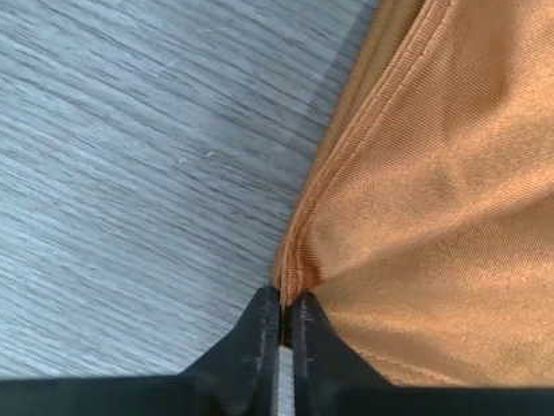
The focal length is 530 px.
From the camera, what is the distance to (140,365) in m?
0.16

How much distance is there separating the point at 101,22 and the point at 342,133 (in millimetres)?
67

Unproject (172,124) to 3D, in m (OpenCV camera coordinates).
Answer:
(-0.027, -0.022, 0.142)

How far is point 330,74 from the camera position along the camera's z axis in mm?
138

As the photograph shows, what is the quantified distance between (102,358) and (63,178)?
0.06 metres

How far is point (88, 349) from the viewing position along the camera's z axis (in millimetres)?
157

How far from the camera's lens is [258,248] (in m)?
0.15

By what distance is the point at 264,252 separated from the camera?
14.9 cm

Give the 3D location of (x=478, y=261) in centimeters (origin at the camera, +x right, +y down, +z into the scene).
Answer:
(5.6, 1.5, 14.3)

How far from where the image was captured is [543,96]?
135 millimetres

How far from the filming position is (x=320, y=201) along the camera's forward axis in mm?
144

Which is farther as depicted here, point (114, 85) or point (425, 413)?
point (114, 85)

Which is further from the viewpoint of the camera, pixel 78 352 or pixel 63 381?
pixel 78 352

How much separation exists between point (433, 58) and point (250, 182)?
57mm

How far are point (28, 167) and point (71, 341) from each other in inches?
2.05

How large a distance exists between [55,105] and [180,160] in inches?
1.39

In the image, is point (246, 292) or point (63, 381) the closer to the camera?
point (63, 381)

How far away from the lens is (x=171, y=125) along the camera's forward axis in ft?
0.47

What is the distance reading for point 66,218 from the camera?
5.86 inches

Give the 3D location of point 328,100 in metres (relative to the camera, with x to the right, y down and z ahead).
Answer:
(0.014, -0.028, 0.139)

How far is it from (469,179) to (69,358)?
0.418ft
